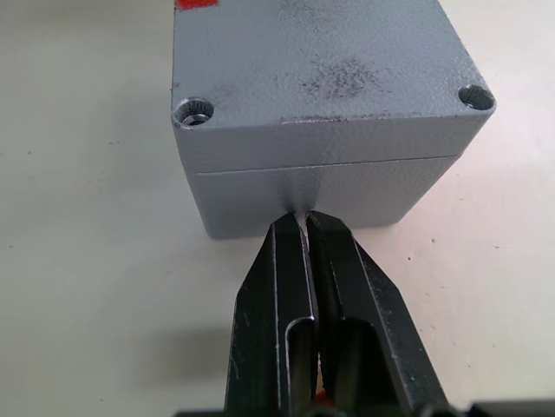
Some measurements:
| the lid at (329, 61) depth value | 3.1 inches |
| the lid at (329, 61) → pixel (381, 150) length | 0.9 inches |
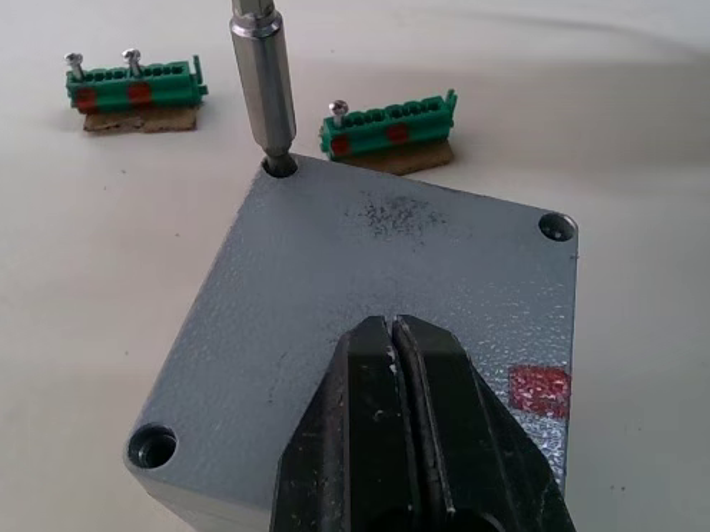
| pixel (425, 381) depth value | 2.9 inches |
| the lid at (362, 308) → pixel (437, 366) length | 1.3 inches |
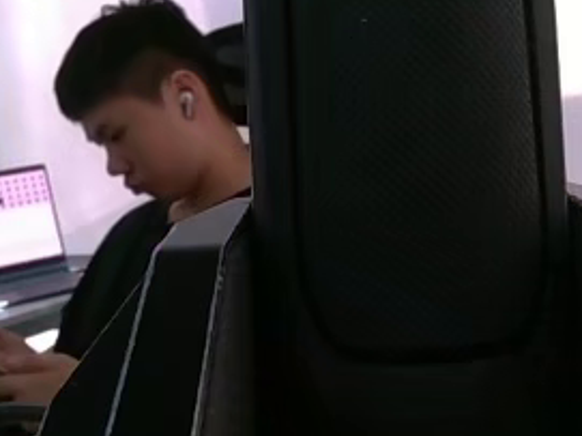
| pixel (331, 389) depth value | 3.1 inches |
| pixel (482, 260) → the screwdriver at (411, 108) length | 0.6 inches |
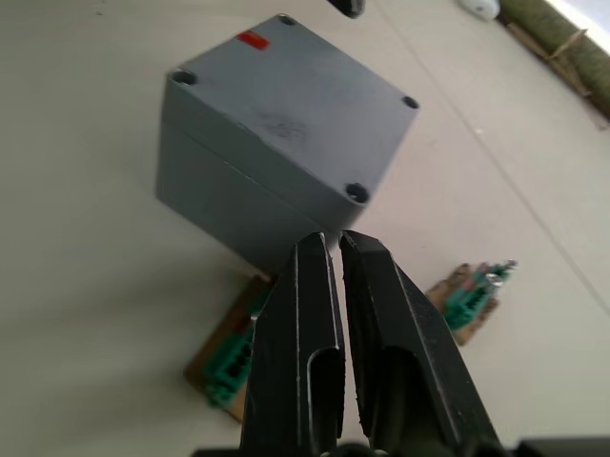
| the shallow grey metal lid at (295, 100) depth value | 4.8 inches |
| pixel (583, 89) → the shallow grey metal lid at (295, 100) length | 20.8 inches |
